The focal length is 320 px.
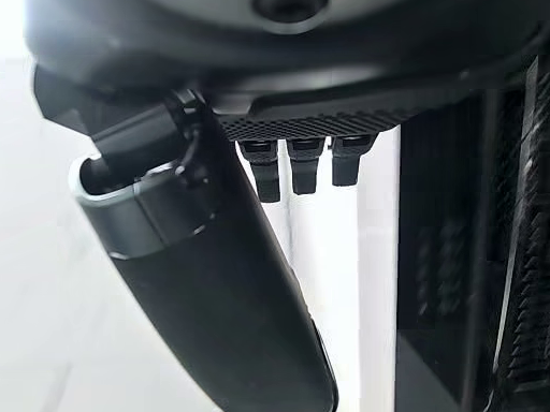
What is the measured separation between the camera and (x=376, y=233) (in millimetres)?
299

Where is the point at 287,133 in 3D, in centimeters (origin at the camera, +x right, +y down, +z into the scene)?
(0.3, -2.0, 9.1)

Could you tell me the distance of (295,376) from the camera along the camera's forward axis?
8.1 centimetres

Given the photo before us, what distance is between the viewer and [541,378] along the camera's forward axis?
1.362ft

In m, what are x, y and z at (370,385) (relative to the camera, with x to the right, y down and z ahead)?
(0.100, 0.190, 0.336)

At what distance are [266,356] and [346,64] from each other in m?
0.062

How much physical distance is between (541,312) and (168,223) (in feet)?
1.639

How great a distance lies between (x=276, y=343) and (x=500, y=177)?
368 millimetres

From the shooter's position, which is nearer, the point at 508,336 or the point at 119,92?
the point at 119,92

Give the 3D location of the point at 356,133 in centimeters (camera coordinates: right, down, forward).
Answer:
(2.2, -2.0, 9.0)

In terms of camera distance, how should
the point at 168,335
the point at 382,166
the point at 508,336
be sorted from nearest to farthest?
the point at 168,335, the point at 382,166, the point at 508,336

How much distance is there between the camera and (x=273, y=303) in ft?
0.226

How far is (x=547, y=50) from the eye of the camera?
1.068ft

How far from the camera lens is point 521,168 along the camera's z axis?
1.156 ft

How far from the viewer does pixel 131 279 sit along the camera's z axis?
0.062m

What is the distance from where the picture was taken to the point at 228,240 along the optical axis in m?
0.060

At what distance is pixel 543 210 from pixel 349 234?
23.1 cm

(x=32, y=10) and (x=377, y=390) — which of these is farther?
(x=377, y=390)

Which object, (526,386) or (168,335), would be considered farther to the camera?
(526,386)

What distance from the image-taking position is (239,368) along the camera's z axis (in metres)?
0.073

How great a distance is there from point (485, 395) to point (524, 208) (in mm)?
245

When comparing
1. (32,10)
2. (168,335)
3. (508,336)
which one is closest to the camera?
(32,10)
